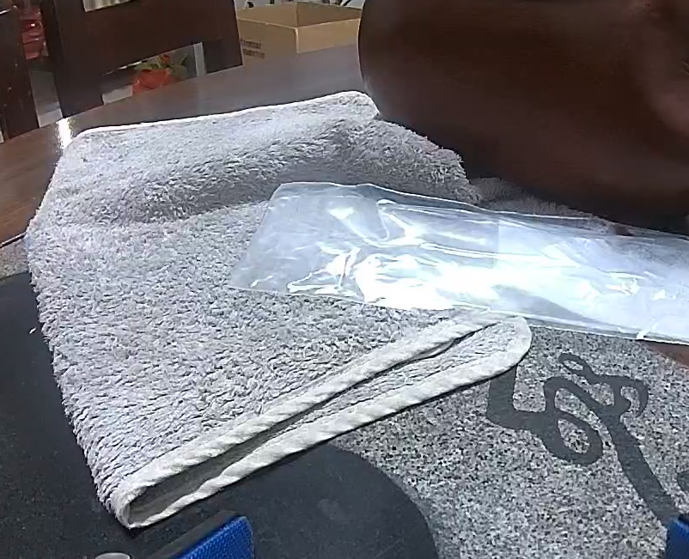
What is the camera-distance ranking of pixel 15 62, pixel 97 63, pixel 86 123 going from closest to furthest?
1. pixel 86 123
2. pixel 15 62
3. pixel 97 63

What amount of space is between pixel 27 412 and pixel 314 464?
0.102 metres

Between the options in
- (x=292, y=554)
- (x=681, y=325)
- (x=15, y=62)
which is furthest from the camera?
(x=15, y=62)

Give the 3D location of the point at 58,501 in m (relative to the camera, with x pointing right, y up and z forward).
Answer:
(-0.081, -0.057, 0.156)

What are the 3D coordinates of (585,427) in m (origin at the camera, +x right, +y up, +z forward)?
(0.065, -0.040, 0.161)

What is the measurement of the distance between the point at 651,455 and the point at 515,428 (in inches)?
1.51

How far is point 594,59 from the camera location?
0.704 feet

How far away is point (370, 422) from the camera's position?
0.170 m

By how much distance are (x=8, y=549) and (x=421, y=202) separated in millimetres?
179

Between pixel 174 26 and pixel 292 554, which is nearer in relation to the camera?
pixel 292 554

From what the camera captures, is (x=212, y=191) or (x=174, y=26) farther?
(x=174, y=26)

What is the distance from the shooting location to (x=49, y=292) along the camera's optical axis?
0.734 feet

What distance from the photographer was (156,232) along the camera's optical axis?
0.831 feet

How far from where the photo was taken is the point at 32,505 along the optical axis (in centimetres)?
15.5

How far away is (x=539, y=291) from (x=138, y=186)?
18.4 centimetres

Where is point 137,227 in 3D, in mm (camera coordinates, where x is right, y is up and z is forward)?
(-88, 23, 261)

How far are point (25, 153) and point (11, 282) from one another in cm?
19.4

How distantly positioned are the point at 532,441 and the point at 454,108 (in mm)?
157

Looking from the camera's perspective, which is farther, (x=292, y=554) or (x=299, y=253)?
(x=299, y=253)

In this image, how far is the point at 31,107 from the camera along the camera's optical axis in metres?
0.884

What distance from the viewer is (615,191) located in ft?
0.773

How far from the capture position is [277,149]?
0.922 ft

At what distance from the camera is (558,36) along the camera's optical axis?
0.218 metres
